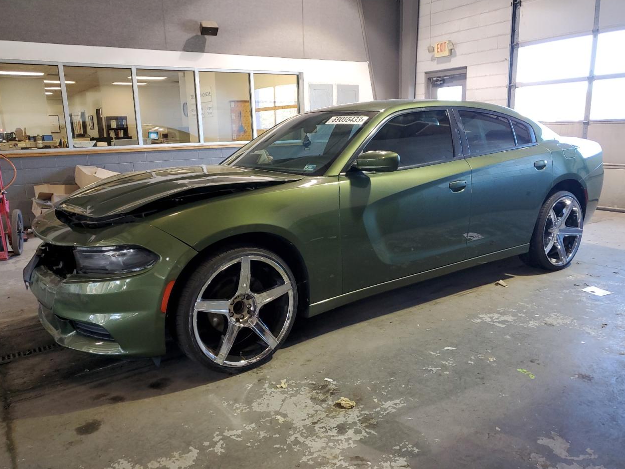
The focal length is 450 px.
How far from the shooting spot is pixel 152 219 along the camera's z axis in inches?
83.9

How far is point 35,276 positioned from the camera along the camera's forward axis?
238cm

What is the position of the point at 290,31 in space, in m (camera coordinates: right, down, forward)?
(-0.42, -3.90, 8.72)

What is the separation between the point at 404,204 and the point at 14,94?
684 centimetres

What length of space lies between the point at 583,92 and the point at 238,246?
7335mm

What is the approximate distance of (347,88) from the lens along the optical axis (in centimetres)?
948

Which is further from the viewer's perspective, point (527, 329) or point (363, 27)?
point (363, 27)

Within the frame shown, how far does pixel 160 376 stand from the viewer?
7.91 feet

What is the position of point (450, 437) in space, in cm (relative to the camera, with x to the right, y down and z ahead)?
(56, 83, 186)

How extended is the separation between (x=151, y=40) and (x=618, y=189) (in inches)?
308

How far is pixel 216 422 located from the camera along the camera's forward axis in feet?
6.58

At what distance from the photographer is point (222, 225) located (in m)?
2.21

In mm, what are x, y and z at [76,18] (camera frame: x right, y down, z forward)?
(-3575, -3270, 6874)

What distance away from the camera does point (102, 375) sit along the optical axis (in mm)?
2434

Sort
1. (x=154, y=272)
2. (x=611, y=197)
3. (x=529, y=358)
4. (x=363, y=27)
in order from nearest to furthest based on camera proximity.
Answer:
(x=154, y=272), (x=529, y=358), (x=611, y=197), (x=363, y=27)

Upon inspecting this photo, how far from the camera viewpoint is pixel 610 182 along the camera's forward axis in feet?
23.4

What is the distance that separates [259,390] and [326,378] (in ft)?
1.14

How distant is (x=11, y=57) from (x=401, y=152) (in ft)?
21.0

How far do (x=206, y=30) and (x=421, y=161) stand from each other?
6.23 metres

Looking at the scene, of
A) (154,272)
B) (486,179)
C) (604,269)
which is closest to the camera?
(154,272)

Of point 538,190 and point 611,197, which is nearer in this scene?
point 538,190

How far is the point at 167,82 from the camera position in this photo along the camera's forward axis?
8027 millimetres

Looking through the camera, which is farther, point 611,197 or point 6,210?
point 611,197
